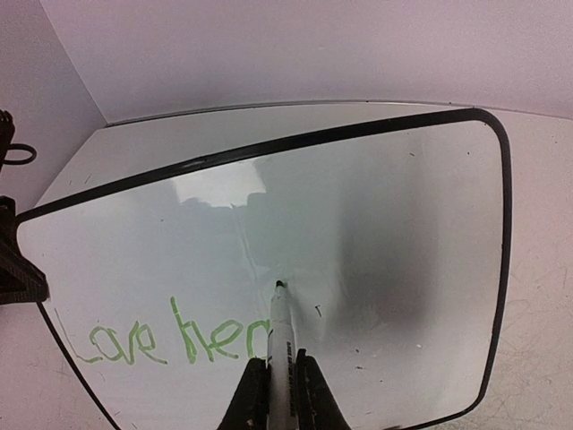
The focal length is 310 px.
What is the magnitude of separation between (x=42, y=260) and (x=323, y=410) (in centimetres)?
18.6

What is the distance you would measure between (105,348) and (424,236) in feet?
0.66

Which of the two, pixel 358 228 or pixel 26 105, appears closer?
pixel 358 228

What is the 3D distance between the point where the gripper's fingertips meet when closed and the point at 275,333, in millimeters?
17

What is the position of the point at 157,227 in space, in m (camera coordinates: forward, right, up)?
(0.141, -0.059, -0.005)

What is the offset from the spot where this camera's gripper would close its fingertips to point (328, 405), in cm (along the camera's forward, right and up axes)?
(-2.9, 0.9, 0.5)

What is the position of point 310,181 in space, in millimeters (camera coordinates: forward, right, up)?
(130, 13, 15)

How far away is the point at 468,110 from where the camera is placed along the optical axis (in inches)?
4.55

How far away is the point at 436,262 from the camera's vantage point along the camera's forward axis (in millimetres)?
136

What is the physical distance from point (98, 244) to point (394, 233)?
0.494ft

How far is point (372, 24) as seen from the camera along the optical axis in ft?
1.35

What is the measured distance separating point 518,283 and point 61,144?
0.92 m

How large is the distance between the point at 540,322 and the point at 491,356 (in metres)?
0.13

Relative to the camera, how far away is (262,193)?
132mm

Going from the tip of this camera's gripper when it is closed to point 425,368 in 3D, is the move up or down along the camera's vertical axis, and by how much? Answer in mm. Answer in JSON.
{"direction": "down", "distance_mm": 39}

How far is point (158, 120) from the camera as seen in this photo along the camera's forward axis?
25.04 inches

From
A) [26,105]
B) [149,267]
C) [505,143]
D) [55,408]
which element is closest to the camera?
[505,143]

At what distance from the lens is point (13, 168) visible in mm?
513

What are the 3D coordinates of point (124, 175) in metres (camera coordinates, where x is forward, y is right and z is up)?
(0.521, -0.289, 0.078)

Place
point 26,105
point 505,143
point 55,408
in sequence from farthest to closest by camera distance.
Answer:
point 26,105
point 55,408
point 505,143

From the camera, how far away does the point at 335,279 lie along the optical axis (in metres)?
0.14

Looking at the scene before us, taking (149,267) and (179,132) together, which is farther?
(179,132)

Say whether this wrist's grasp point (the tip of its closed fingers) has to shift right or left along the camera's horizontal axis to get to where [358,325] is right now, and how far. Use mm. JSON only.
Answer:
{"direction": "right", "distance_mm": 38}

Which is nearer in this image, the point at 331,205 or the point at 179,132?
the point at 331,205

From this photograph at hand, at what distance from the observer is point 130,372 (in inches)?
6.80

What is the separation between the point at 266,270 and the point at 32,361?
1.341 feet

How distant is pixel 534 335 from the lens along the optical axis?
20.5cm
